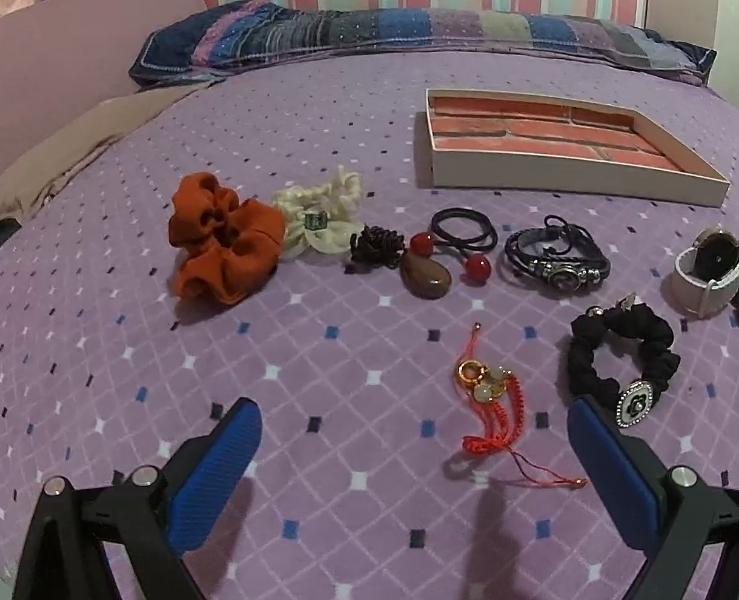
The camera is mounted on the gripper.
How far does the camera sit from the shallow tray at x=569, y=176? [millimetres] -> 278 mm.
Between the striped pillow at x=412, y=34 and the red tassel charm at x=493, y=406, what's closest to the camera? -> The red tassel charm.
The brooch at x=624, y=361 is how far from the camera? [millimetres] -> 163 mm.
